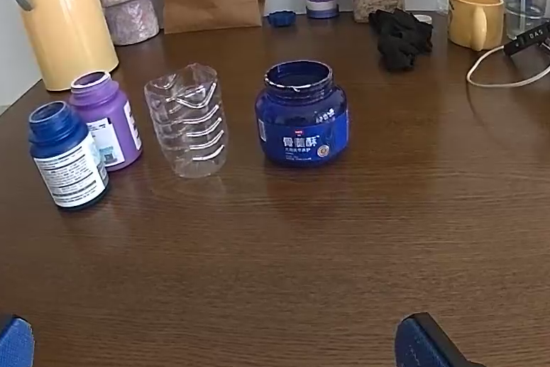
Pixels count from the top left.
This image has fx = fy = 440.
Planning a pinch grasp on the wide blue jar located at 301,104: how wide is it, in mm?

85 millimeters, roughly.

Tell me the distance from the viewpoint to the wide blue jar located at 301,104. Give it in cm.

36.8 centimeters from the camera.

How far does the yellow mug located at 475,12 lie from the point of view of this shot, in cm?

It's about 52.0 centimeters away.

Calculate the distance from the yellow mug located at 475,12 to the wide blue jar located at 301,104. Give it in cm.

approx 38.7 centimeters

